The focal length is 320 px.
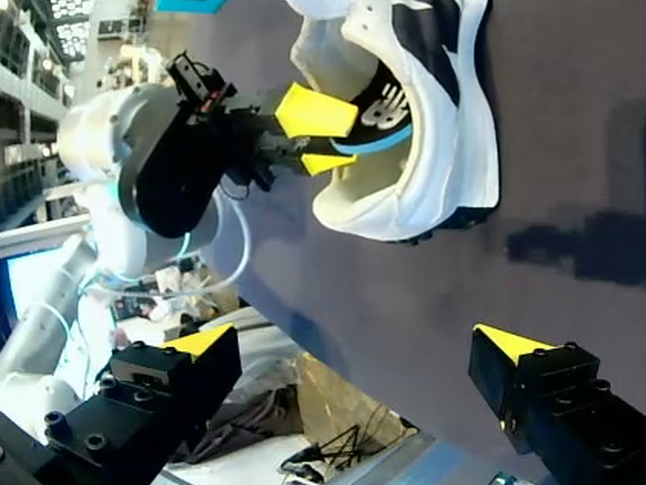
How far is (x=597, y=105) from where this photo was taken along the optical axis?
0.422 ft

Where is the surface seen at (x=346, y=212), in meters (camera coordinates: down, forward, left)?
(-0.016, 0.176, -0.013)

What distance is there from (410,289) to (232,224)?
44.1 cm

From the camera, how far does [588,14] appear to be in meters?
0.109

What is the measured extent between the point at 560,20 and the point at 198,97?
243mm

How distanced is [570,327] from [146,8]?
837.7 cm

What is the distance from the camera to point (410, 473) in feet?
1.650

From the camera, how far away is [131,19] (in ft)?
16.360

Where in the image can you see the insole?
(384, 137)

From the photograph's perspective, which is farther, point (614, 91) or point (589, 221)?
point (589, 221)

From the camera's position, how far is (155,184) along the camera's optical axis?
18.8 centimetres

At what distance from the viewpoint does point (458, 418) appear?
279 millimetres

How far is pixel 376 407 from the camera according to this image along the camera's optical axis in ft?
5.774

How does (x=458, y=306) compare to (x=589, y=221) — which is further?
(x=458, y=306)

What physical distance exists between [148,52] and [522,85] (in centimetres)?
290.3

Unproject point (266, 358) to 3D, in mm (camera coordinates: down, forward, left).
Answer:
(553, 1456, 277)

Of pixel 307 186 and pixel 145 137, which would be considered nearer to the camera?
pixel 145 137

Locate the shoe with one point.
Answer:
(435,129)

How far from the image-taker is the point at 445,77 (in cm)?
15.8
